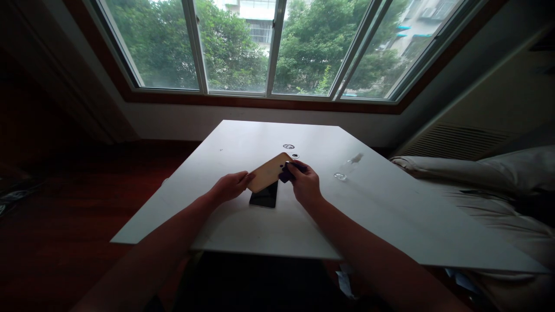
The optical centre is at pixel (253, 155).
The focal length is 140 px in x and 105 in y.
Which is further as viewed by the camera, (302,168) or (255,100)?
(255,100)

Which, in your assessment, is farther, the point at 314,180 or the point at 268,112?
the point at 268,112

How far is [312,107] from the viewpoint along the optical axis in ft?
5.754

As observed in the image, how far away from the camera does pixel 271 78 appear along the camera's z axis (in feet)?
4.328

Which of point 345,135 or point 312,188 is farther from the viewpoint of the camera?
point 345,135

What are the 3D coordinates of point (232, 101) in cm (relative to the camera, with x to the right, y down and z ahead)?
(-24.3, -84.2, 158.2)

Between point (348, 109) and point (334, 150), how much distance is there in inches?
61.04

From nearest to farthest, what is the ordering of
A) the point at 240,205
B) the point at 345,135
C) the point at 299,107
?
1. the point at 240,205
2. the point at 345,135
3. the point at 299,107

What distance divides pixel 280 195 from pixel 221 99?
1628 millimetres

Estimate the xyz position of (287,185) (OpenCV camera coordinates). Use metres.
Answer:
(0.112, 0.134, 0.447)

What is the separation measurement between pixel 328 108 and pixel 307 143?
142.9cm

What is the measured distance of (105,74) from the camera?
132.5cm

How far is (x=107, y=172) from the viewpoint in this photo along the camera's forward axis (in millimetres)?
1615

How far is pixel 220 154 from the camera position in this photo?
617 millimetres

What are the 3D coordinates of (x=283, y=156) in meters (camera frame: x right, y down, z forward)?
(0.083, 0.006, 0.381)

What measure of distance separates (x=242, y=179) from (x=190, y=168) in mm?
262

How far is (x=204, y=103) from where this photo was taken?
158.6 centimetres

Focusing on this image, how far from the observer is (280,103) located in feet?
5.368

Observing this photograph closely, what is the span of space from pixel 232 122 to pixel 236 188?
829mm

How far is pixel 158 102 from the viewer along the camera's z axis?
157.0 centimetres

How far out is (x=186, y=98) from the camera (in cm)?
154.3

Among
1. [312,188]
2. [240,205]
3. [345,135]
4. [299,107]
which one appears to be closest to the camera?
[312,188]

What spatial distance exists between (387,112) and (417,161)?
3.751 ft
